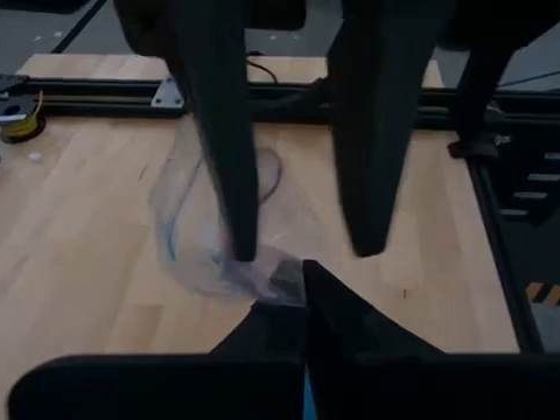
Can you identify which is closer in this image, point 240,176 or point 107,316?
point 240,176

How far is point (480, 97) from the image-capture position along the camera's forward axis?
487mm

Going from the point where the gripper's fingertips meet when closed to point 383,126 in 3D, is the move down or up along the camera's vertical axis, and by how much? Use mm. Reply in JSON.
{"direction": "up", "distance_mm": 39}

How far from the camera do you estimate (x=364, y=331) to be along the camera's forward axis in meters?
0.066

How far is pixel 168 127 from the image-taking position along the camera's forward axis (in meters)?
0.560

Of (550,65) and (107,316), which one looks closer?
(107,316)

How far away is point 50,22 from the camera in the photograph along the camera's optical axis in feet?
7.960

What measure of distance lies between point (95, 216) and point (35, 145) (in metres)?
0.189

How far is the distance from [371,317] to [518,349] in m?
0.353

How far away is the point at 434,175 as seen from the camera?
484 millimetres

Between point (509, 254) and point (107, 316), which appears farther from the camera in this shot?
point (509, 254)

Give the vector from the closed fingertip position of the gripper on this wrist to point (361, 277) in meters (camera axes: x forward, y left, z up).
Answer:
(0.284, -0.077, -0.050)

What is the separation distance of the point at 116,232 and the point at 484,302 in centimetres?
40.4

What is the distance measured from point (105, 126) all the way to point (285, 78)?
0.958 ft

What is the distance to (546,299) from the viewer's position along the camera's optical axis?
3.664 ft

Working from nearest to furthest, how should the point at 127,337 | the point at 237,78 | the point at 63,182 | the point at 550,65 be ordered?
the point at 237,78 < the point at 127,337 < the point at 63,182 < the point at 550,65

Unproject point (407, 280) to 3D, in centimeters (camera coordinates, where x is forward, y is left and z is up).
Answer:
(39.0, -13.1, -7.3)

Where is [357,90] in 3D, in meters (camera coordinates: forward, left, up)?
(0.094, -0.019, 0.030)

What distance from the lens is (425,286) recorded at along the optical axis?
15.15 inches

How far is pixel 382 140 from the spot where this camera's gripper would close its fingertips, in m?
0.045

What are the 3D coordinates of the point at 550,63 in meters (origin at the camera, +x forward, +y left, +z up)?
(2.031, -1.437, 0.780)

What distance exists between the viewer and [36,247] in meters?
0.426

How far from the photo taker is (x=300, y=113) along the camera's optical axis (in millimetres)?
543

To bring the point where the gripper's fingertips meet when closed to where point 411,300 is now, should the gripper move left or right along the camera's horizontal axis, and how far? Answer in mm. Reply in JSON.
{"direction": "right", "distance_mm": 122}

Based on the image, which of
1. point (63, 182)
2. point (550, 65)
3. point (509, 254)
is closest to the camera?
point (509, 254)

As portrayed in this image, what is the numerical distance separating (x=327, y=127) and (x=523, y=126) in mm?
264

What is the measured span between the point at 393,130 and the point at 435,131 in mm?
497
